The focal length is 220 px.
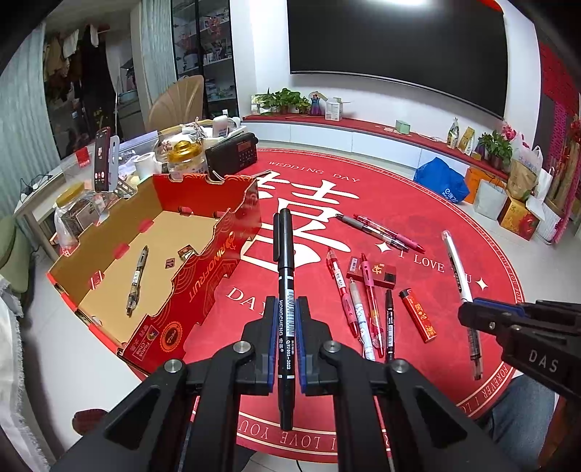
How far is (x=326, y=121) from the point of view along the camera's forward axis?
160.0 cm

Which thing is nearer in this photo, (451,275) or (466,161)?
(451,275)

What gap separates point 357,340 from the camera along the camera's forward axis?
0.23 m

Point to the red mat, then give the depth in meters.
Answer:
(471, 261), 0.297 meters

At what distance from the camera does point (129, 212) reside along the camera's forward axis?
1.147ft

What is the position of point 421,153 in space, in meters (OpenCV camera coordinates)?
(1.023, -0.712, 1.330)

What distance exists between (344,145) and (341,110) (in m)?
0.36

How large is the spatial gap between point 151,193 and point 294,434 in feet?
1.54

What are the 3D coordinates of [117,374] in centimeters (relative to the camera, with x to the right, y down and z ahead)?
(-21.1, 15.9, 18.5)

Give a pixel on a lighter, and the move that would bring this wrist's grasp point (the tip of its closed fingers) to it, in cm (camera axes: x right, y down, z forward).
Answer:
(418, 314), offset (16.4, 4.7, 9.9)

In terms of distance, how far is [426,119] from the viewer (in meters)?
1.35

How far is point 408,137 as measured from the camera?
52.85 inches

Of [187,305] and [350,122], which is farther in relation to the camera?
[350,122]

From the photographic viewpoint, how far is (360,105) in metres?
1.58

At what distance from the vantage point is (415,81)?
43.83 inches

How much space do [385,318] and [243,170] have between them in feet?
1.62

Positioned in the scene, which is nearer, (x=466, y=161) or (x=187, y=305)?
(x=187, y=305)

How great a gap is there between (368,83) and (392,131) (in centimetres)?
48.4

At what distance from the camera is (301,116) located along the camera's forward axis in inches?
69.13
